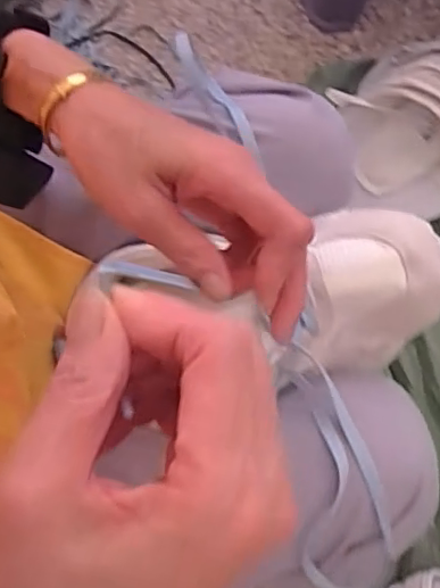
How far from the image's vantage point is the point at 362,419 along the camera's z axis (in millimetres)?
417

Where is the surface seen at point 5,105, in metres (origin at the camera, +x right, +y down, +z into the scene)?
(-0.110, -0.099, 0.341)

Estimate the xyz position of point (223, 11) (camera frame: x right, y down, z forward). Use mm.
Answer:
(6, -404, 912)

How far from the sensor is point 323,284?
39.9 cm

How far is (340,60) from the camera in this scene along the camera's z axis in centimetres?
89.9

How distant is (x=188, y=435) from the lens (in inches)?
6.94

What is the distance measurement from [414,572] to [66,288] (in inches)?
22.86

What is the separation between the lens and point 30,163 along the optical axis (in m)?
0.38

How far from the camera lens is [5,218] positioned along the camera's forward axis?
431 mm

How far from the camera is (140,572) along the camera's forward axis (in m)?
0.17

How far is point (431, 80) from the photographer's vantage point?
0.74 metres

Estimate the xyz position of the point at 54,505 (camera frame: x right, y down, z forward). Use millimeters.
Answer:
(-42, 54, 176)

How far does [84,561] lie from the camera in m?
0.17
